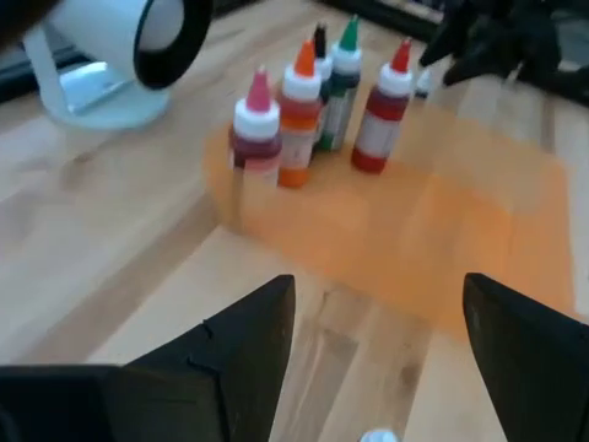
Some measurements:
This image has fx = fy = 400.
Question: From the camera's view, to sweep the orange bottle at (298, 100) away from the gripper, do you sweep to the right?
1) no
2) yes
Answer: 1)

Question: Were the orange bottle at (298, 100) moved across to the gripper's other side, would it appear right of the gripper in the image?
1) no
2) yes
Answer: 2)

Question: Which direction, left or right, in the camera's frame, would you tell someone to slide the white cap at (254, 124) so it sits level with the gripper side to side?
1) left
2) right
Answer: 2)

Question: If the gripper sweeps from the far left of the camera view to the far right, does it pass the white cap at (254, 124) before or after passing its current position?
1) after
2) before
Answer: 2)

